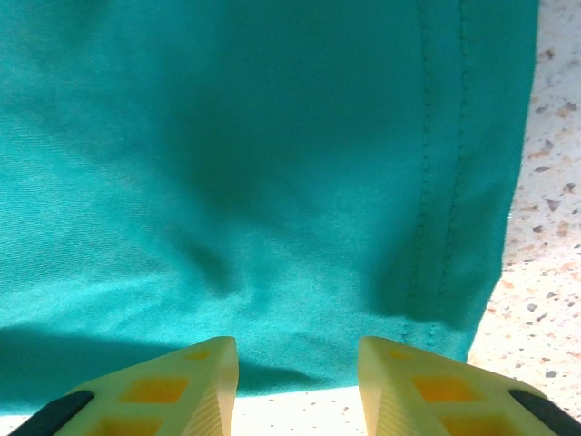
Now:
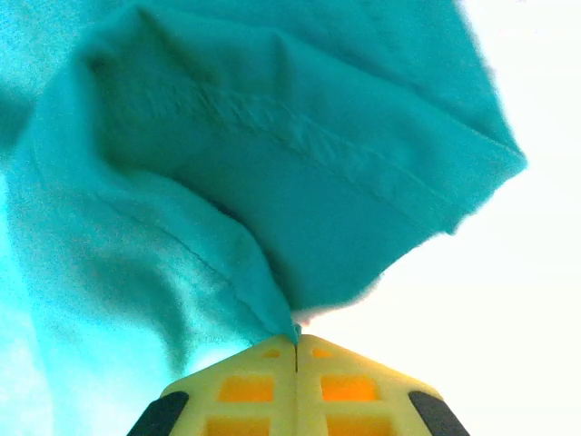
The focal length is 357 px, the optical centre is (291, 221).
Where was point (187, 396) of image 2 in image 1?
on the gripper
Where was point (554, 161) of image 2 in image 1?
out of view
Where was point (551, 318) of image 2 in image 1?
out of view
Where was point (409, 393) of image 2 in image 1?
on the gripper
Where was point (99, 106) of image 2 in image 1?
out of view
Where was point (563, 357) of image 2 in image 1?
out of view
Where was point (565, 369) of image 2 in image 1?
out of view
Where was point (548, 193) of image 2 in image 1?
out of view
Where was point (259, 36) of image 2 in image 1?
out of view
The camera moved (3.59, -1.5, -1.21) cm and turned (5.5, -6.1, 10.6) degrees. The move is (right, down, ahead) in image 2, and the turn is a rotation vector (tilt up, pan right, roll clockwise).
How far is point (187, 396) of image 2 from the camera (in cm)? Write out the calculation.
Same point in image 1: it moves with the camera, so can't triangulate
Depth by eye ≈ 6.2 cm
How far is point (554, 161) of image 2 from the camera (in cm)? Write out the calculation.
Same point in image 1: out of view, so can't triangulate
Depth by eye ≈ 7.5 cm
